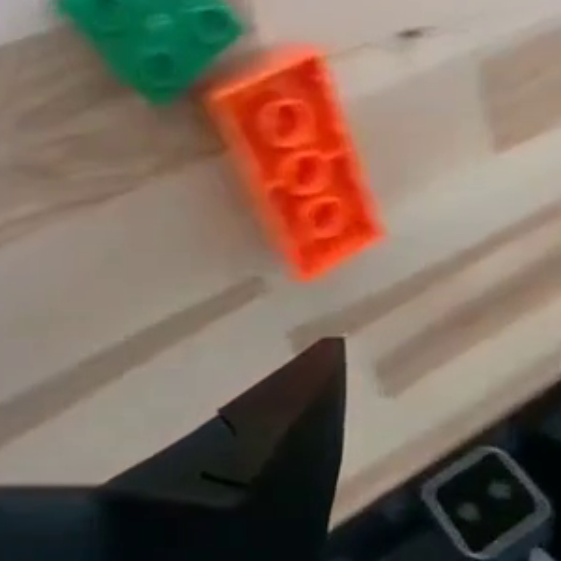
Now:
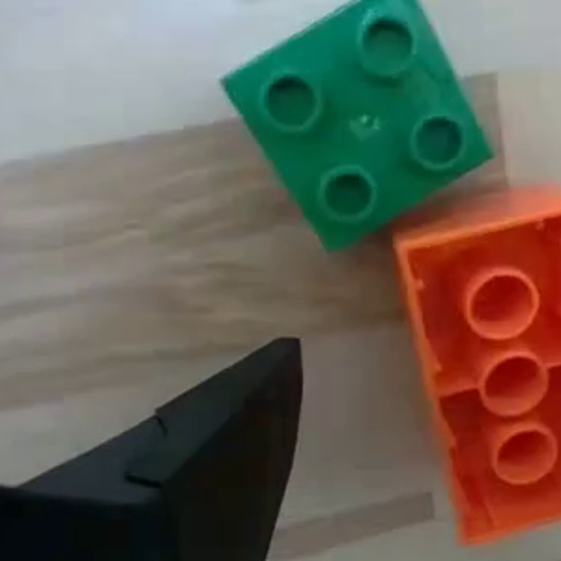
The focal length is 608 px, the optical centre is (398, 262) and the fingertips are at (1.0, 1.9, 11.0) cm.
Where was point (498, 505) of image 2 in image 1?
[319, 253]
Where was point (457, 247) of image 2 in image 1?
[251, 90]
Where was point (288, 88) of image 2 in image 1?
[103, 2]
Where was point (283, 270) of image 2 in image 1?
[121, 133]
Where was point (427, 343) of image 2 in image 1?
[252, 156]
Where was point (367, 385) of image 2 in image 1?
[203, 203]
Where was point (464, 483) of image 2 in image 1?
[295, 242]
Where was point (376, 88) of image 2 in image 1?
out of view
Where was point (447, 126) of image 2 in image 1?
[215, 13]
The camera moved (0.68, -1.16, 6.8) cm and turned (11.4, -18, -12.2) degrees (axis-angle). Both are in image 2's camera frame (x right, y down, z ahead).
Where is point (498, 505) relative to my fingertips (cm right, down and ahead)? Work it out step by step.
In image 1: (319, 253)
Lens distortion: small
With the camera's turn undone = (319, 253) rotated by (-11.4, 18, 12.2) degrees = (502, 380)
Parallax in y = 380 - 505 = -125 px
Pixels from centre = 380 - 262 = 118 px
Depth = (focal length * move down - pixels from centre * move ahead) / parallax = (608 * (-1.16) - 118 * 6.8) / (-125) = (-705.28 - 802.4) / (-125) = -1507.68 / (-125) = 12.1 cm
Right of the camera = (x - centre x) * depth / focal length = (498 - 398) * 12.1 / 608 = 2.0 cm
Down from the camera = (y - centre y) * depth / focal length = (505 - 262) * 12.1 / 608 = 4.8 cm
From the fingertips = (right, down, depth) - fingertips = (2.0, 4.8, 12.1) - (1.0, 1.9, 11.0) = (1.0, 2.9, 1.1) cm
Between the fingers? no
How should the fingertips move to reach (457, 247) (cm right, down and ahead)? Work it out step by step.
In image 1: (251, 90)
Lens distortion: small
With the camera's turn undone = (251, 90) rotated by (-11.4, 18, 12.2) degrees = (471, 212)
Parallax in y = 212 - 247 = -35 px
Pixels from centre = 212 - 262 = -50 px
Depth = (focal length * move down - pixels from centre * move ahead) / parallax = (608 * (-1.16) - (-50) * 6.8) / (-35) = (-705.28 - (-340)) / (-35) = -365.28 / (-35) = 10.4 cm
Right of the camera = (x - centre x) * depth / focal length = (457 - 398) * 10.4 / 608 = 1.0 cm
Down from the camera = (y - centre y) * depth / focal length = (247 - 262) * 10.4 / 608 = -0.3 cm
From the fingertips = (right, down, depth) - fingertips = (1.0, -0.3, 10.4) - (1.0, 1.9, 11.0) = (0.0, -2.2, -0.6) cm
Between the fingers? no
